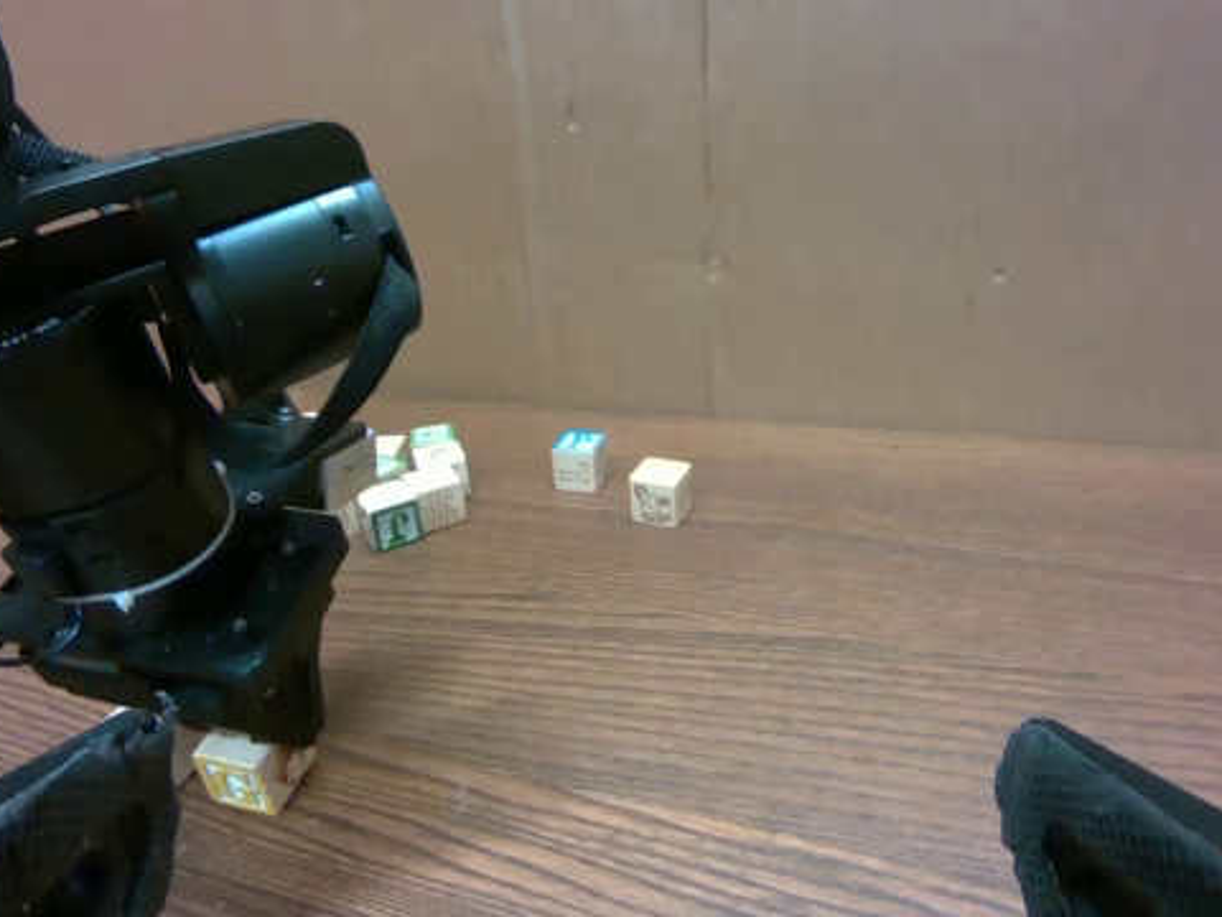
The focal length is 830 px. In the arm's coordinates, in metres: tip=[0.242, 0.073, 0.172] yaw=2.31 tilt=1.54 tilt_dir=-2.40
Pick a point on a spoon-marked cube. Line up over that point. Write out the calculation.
Spoon-marked cube: at (248, 767)
Spot straight below the gripper: below the picture
Offset right in the picture: about -0.148 m
Offset up in the picture: about 0.158 m
Picture right, in the arm's axes = (cos(yaw), sin(yaw)) = (cos(2.31), sin(2.31)) = (-0.674, 0.739)
Picture up, in the arm's axes = (-sin(yaw), cos(yaw)) = (-0.739, -0.674)
Move = offset right * picture right + offset up * picture up = -0.148 * (-0.674, 0.739) + 0.158 * (-0.739, -0.674) = (-0.017, -0.216) m
New position = tip + move = (0.242, 0.073) + (-0.017, -0.216) = (0.225, -0.143) m
Distance to move = sqrt((-0.017)^2 + (-0.216)^2) = 0.217 m
Lined up before moving (within 0.02 m)? 0.217 >= 0.02, so no
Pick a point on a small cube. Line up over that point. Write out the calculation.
Small cube: at (660, 480)
Spot straight below the gripper: below the picture
Offset right in the picture: about 0.020 m
Offset up in the picture: about 0.366 m
Picture right, in the arm's axes = (cos(yaw), sin(yaw)) = (cos(2.31), sin(2.31)) = (-0.674, 0.739)
Picture up, in the arm's axes = (-sin(yaw), cos(yaw)) = (-0.739, -0.674)
Move = offset right * picture right + offset up * picture up = 0.020 * (-0.674, 0.739) + 0.366 * (-0.739, -0.674) = (-0.284, -0.232) m
New position = tip + move = (0.242, 0.073) + (-0.284, -0.232) = (-0.042, -0.159) m
Distance to move = sqrt((-0.284)^2 + (-0.232)^2) = 0.367 m
Lined up before moving (within 0.02 m)? 0.367 >= 0.02, so no
